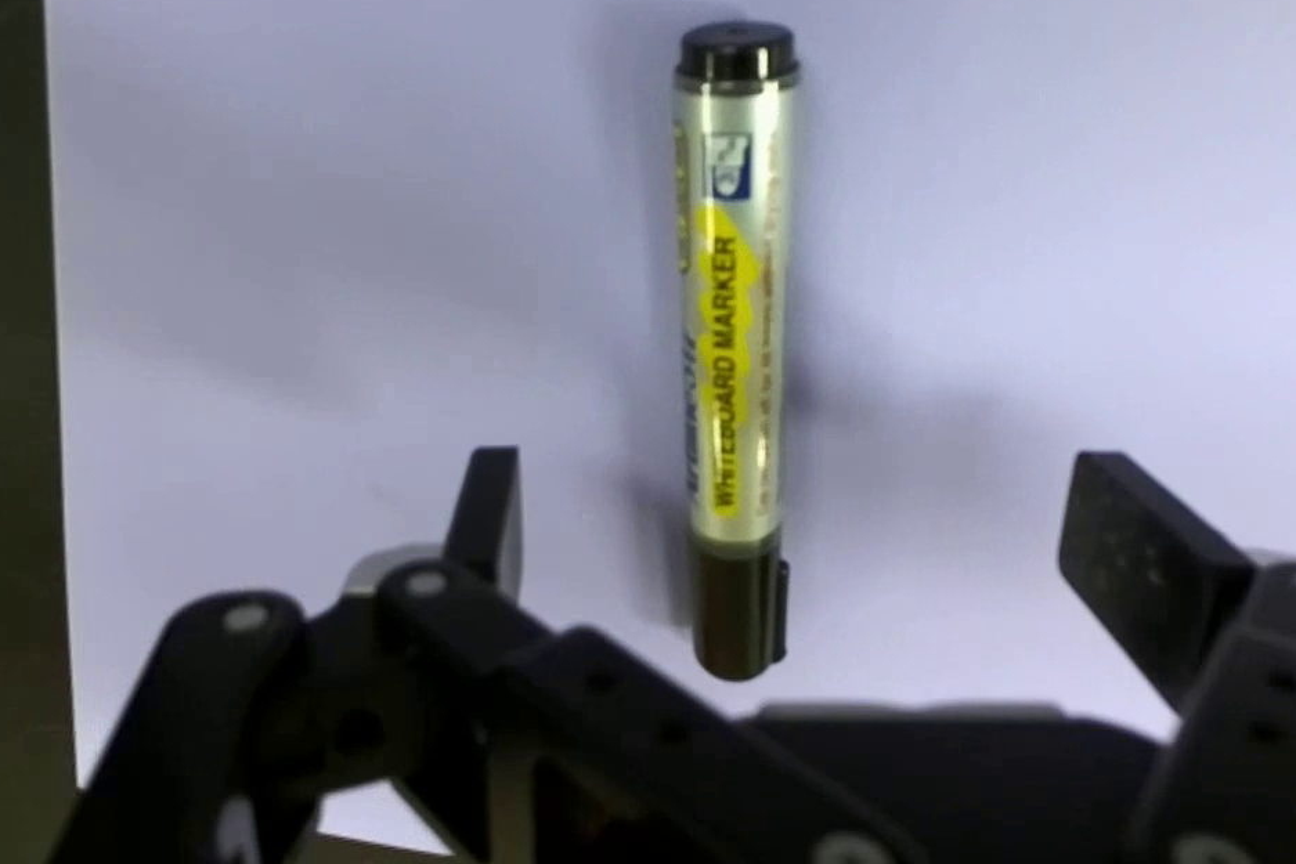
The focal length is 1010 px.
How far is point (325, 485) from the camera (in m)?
0.21
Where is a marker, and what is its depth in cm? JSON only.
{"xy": [736, 78], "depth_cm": 14.6}
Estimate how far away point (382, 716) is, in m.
0.11
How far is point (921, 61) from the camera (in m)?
0.16
